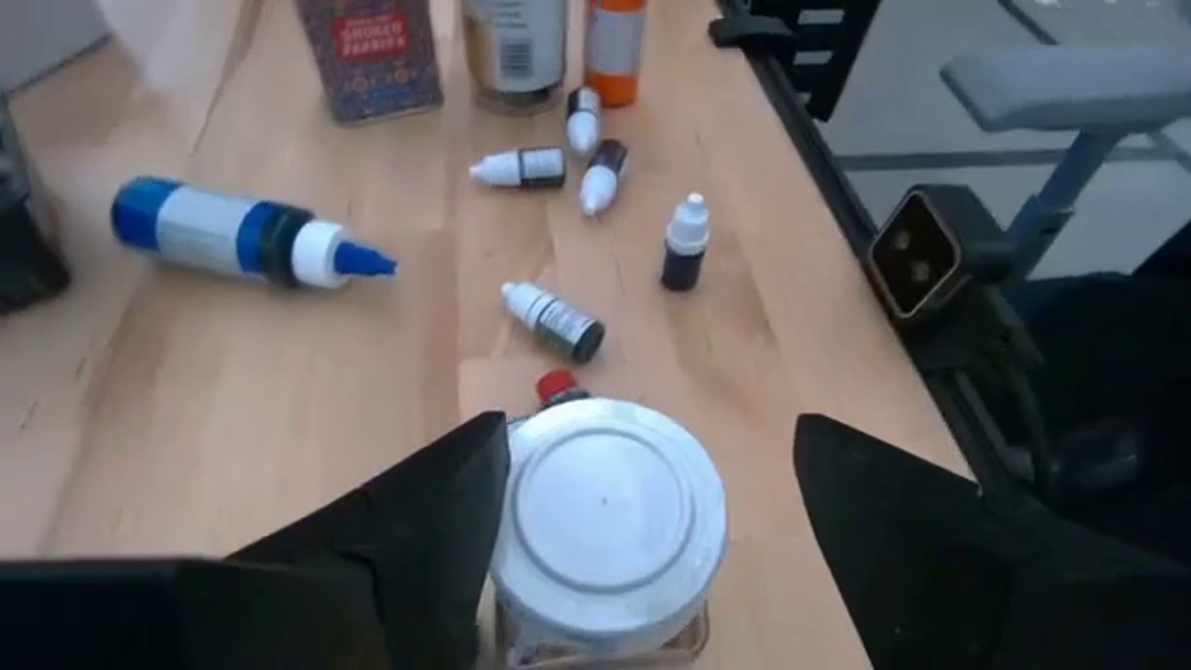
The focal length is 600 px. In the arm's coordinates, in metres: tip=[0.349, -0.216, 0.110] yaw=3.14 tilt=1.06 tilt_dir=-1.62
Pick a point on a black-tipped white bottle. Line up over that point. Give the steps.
Black-tipped white bottle: pixel (689, 233)
Spot straight below the gripper: (649, 467)
Error right in the image ≈ 0.034 m
Error up in the image ≈ 0.143 m
Image right, in the arm's axes = (cos(yaw), sin(yaw)) = (cos(3.14), sin(3.14)) = (-1.000, 0.002)
Image up, in the arm's axes = (-sin(yaw), cos(yaw)) = (-0.002, -1.000)
Move = error right · image right + error up · image up = 0.034 · (-1.000, 0.002) + 0.143 · (-0.002, -1.000) = (-0.034, -0.143) m
New position = tip + move = (0.349, -0.216) + (-0.034, -0.143) = (0.315, -0.359) m
Length of the move = √((-0.034)² + (-0.143)²) = 0.147 m
Lined up to begin with (within 0.02 m)? 0.147 ≥ 0.02, so no
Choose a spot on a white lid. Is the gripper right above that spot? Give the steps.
White lid: pixel (321, 235)
Spot straight below the gripper: (649, 467)
Error right in the image ≈ -0.120 m
Error up in the image ≈ 0.138 m
Image right, in the arm's axes = (cos(yaw), sin(yaw)) = (cos(3.14), sin(3.14)) = (-1.000, 0.002)
Image up, in the arm's axes = (-sin(yaw), cos(yaw)) = (-0.002, -1.000)
Move = error right · image right + error up · image up = -0.120 · (-1.000, 0.002) + 0.138 · (-0.002, -1.000) = (0.120, -0.138) m
New position = tip + move = (0.349, -0.216) + (0.120, -0.138) = (0.469, -0.354) m
Length of the move = √(0.120² + (-0.138)²) = 0.183 m
Lined up (within 0.02 m)? 0.183 ≥ 0.02, so no
